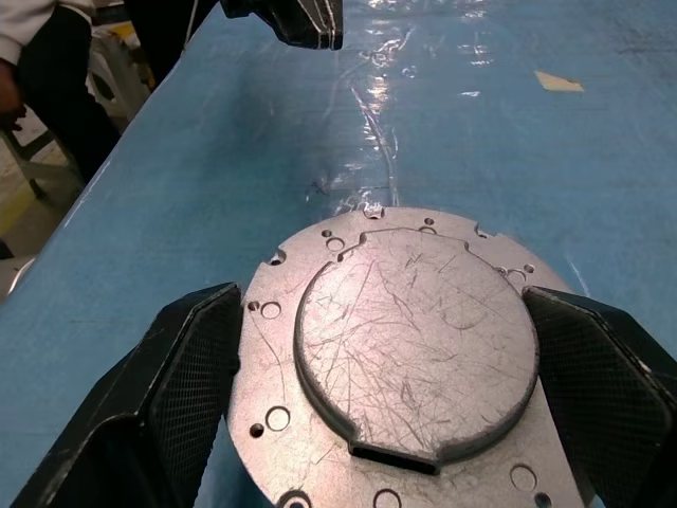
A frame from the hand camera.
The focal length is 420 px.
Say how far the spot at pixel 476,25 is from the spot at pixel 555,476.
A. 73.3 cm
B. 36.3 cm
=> B. 36.3 cm
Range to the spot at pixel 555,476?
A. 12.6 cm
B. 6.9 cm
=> B. 6.9 cm
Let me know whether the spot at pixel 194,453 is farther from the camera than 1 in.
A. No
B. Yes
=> B. Yes
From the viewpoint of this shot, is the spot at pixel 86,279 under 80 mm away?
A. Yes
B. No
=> B. No
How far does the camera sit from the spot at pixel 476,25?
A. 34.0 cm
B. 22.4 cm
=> A. 34.0 cm
